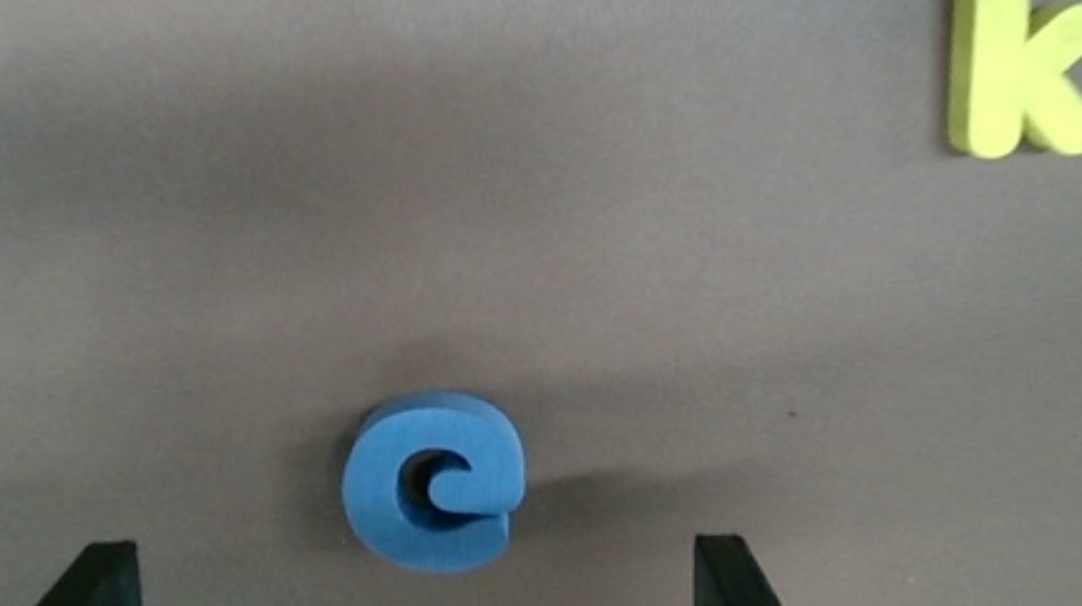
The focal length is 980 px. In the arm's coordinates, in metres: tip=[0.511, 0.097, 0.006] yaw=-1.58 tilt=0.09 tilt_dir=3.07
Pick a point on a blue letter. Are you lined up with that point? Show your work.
Blue letter: pixel (434, 481)
Where the gripper would land: (419, 543)
Offset right in the image ≈ 0.003 m
Offset up in the image ≈ 0.011 m
Image right, in the arm's axes = (cos(yaw), sin(yaw)) = (cos(-1.58), sin(-1.58)) = (-0.009, -1.000)
Image up, in the arm's axes = (-sin(yaw), cos(yaw)) = (1.000, -0.009)
Move = offset right * image right + offset up * image up = 0.003 * (-0.009, -1.000) + 0.011 * (1.000, -0.009) = (0.011, -0.003) m
Target = tip + move = (0.511, 0.097) + (0.011, -0.003) = (0.522, 0.094) m
Distance to move = sqrt(0.011^2 + (-0.003)^2) = 0.011 m
Lined up (within 0.02 m)? 0.011 < 0.02, so yes
